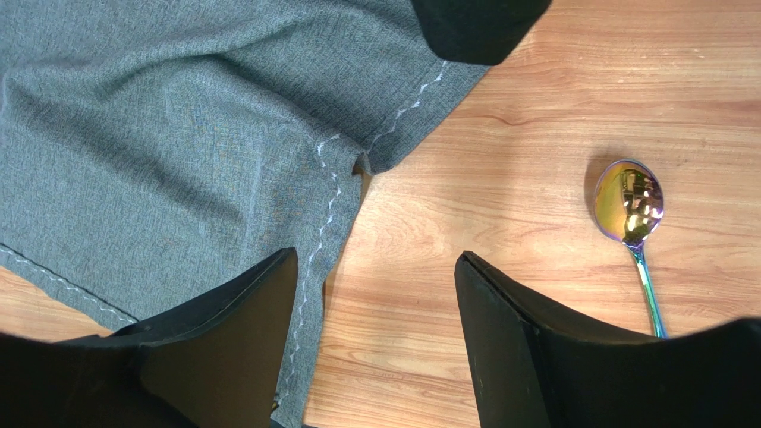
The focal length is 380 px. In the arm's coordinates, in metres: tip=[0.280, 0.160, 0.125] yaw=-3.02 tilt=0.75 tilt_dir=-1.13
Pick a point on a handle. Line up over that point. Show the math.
Handle: pixel (638, 250)
Spot straight below the gripper: (423, 210)
Offset right in the image ≈ 0.126 m
Offset up in the image ≈ -0.018 m
Image right, in the arm's axes = (cos(yaw), sin(yaw)) = (cos(-3.02), sin(-3.02)) = (-0.993, -0.121)
Image up, in the arm's axes = (-sin(yaw), cos(yaw)) = (0.121, -0.993)
Move = offset right * image right + offset up * image up = 0.126 * (-0.993, -0.121) + (-0.018) * (0.121, -0.993) = (-0.127, 0.003) m
Target = tip + move = (0.280, 0.160) + (-0.127, 0.003) = (0.153, 0.163) m
Distance to move = sqrt((-0.127)^2 + 0.003^2) = 0.127 m
Lined up before the move (within 0.02 m)? 0.127 >= 0.02, so no
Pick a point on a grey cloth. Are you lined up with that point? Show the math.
Grey cloth: pixel (197, 113)
Spot straight below the gripper: (423, 210)
Offset right in the image ≈ -0.172 m
Offset up in the image ≈ 0.067 m
Image right, in the arm's axes = (cos(yaw), sin(yaw)) = (cos(-3.02), sin(-3.02)) = (-0.993, -0.121)
Image up, in the arm's axes = (-sin(yaw), cos(yaw)) = (0.121, -0.993)
Move = offset right * image right + offset up * image up = -0.172 * (-0.993, -0.121) + 0.067 * (0.121, -0.993) = (0.179, -0.046) m
Target = tip + move = (0.280, 0.160) + (0.179, -0.046) = (0.459, 0.114) m
Distance to move = sqrt(0.179^2 + (-0.046)^2) = 0.185 m
Lined up (within 0.02 m)? 0.185 >= 0.02, so no
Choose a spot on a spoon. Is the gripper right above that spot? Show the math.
Spoon: pixel (627, 192)
Spot straight below the gripper: (423, 210)
Offset right in the image ≈ 0.111 m
Offset up in the image ≈ 0.018 m
Image right, in the arm's axes = (cos(yaw), sin(yaw)) = (cos(-3.02), sin(-3.02)) = (-0.993, -0.121)
Image up, in the arm's axes = (-sin(yaw), cos(yaw)) = (0.121, -0.993)
Move = offset right * image right + offset up * image up = 0.111 * (-0.993, -0.121) + 0.018 * (0.121, -0.993) = (-0.108, -0.031) m
Target = tip + move = (0.280, 0.160) + (-0.108, -0.031) = (0.172, 0.129) m
Distance to move = sqrt((-0.108)^2 + (-0.031)^2) = 0.112 m
Lined up (within 0.02 m)? 0.112 >= 0.02, so no
